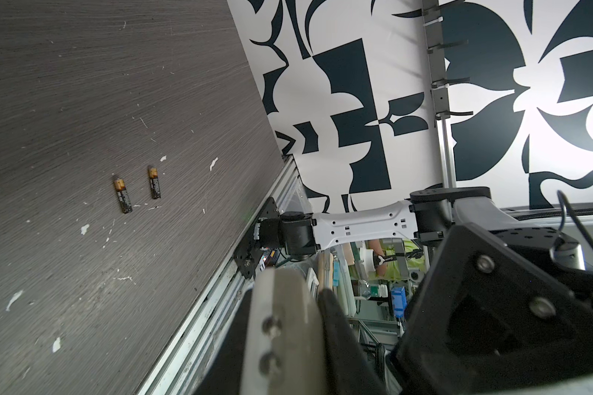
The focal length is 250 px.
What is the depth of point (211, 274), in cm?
44.5
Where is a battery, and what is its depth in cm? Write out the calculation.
Location: (123, 196)
Edges: (116, 176), (128, 212)
Apparent size = √((128 - 116)² + (212 - 176)²) = 38 px
Physical size ≈ 4.7 cm
Distance from the camera = focal length × physical size / apparent size = 250 × 4.7 / 38 = 30.9 cm
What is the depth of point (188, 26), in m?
0.485
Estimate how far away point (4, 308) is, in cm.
22.3
